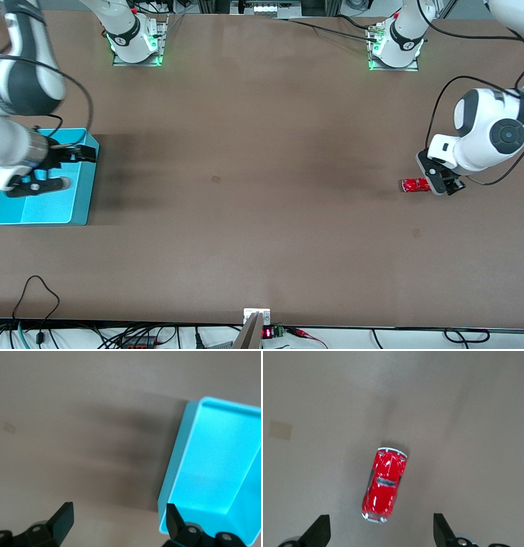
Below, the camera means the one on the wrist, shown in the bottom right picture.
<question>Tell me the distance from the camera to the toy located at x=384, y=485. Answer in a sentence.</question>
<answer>From where the picture was taken, the toy located at x=384, y=485 is about 240 mm away.</answer>
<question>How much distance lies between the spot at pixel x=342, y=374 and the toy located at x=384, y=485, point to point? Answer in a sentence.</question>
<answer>The 3D distance between the spot at pixel x=342, y=374 and the toy located at x=384, y=485 comes to 159 mm.</answer>
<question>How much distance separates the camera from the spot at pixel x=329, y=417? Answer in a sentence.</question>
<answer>Relative to the camera, the spot at pixel x=329, y=417 sits at a depth of 241 mm.</answer>
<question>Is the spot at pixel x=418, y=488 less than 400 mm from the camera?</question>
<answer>Yes</answer>
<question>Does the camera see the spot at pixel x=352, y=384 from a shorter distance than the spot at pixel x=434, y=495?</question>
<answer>Yes</answer>
